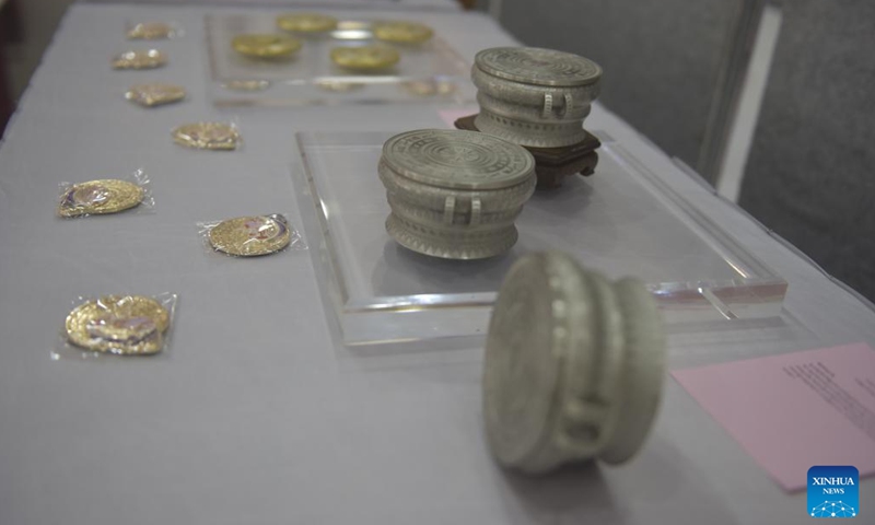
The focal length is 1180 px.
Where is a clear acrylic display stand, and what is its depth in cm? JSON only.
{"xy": [548, 221], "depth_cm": 91.1}
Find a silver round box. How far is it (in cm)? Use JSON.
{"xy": [455, 191], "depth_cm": 75.9}
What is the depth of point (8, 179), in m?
0.910
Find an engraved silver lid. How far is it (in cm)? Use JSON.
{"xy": [458, 159], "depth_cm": 79.1}
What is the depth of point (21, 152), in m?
0.960
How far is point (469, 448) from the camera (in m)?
0.679
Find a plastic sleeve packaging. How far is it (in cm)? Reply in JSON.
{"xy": [117, 327], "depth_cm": 73.5}
